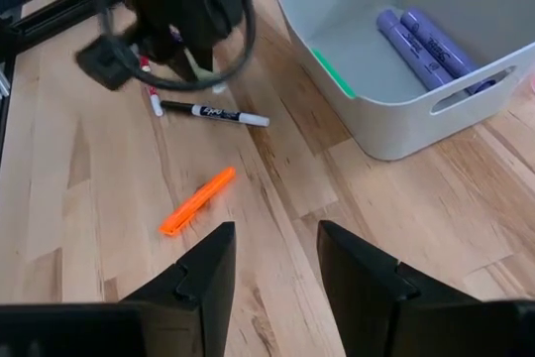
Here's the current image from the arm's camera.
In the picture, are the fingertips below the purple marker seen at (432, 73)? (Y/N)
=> Y.
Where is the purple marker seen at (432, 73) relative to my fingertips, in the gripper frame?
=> Right by 14.8 centimeters, up by 4.4 centimeters, forward by 19.3 centimeters.
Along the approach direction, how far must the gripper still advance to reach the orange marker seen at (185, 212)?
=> 16.5 centimeters.
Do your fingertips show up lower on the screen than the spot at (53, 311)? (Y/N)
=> N.
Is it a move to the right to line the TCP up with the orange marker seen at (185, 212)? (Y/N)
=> N.
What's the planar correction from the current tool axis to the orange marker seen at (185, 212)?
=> Left by 6.8 centimeters, down by 7.5 centimeters.
